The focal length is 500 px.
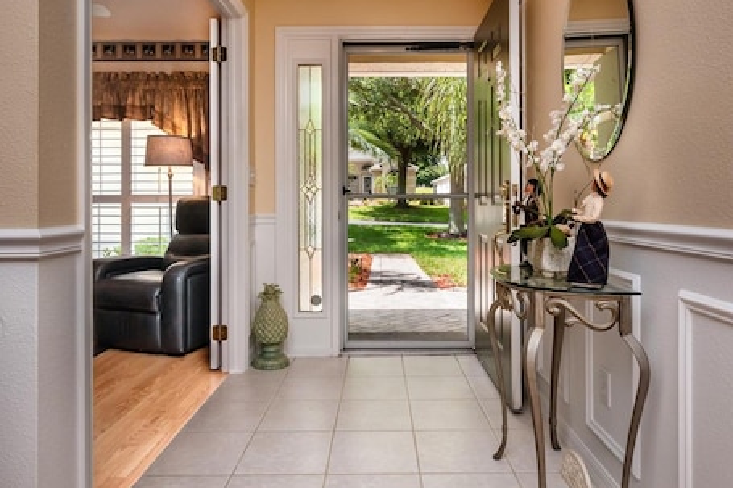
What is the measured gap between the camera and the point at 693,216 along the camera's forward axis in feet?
3.87

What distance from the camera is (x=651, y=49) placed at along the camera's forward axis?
1.34 meters

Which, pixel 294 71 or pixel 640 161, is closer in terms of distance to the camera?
pixel 640 161

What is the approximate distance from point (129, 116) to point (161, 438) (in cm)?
367

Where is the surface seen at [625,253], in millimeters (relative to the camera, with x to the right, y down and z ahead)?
(836, 29, 1556)

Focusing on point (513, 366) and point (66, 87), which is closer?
point (66, 87)

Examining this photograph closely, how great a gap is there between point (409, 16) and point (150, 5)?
2147mm

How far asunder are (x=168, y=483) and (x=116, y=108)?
4.13 m

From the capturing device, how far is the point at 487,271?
2.86m

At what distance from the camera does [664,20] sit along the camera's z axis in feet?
4.18

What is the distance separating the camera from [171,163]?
463 centimetres

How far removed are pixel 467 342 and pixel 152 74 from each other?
3.88 meters

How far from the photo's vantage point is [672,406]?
1287 mm

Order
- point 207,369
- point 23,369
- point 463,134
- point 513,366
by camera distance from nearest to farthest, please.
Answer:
point 23,369
point 513,366
point 207,369
point 463,134

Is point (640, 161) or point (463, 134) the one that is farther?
point (463, 134)

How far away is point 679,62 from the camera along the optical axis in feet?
3.98

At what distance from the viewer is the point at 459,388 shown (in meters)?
2.76

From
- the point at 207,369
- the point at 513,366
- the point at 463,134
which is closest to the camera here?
the point at 513,366

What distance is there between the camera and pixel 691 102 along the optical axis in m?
1.17

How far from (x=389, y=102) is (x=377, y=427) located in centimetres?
295

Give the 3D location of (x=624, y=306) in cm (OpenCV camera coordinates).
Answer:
(74, 18, 139)

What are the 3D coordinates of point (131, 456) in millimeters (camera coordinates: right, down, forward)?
(-935, 845, 2125)

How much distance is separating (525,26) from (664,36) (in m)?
1.36
